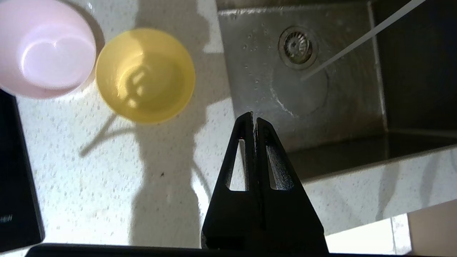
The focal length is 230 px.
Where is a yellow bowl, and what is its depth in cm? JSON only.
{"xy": [145, 71], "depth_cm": 33.2}
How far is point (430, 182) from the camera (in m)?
0.437
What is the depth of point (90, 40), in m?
0.312
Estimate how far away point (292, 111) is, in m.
0.633
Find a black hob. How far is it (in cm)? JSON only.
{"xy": [21, 226], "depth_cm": 30.2}
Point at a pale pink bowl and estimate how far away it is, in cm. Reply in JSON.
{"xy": [46, 36], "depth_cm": 30.3}
